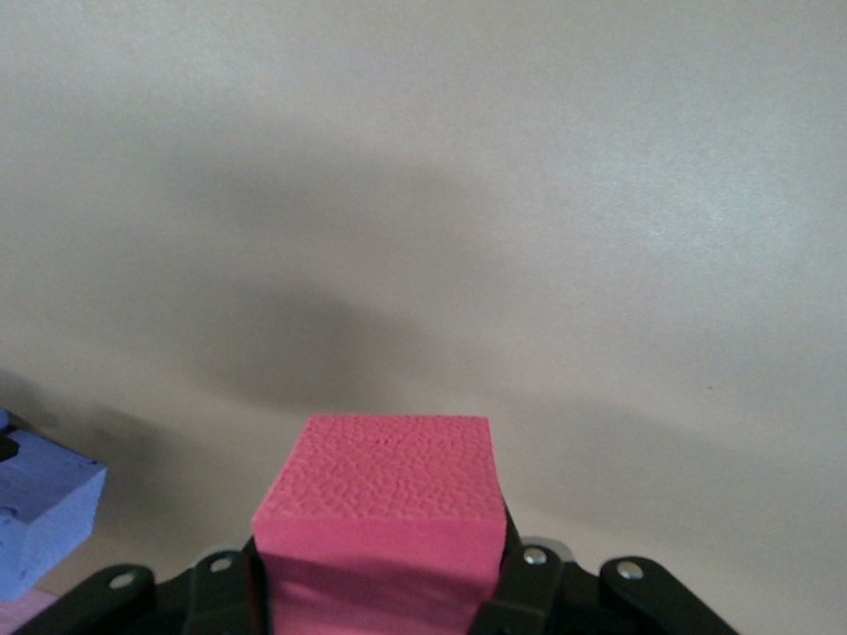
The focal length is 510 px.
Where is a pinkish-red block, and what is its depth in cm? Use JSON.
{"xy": [380, 519], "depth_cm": 10.9}
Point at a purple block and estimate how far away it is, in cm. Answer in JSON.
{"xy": [50, 486], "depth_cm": 29.6}
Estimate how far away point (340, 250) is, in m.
0.278
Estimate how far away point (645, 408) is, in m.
0.286
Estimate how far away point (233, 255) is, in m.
0.285
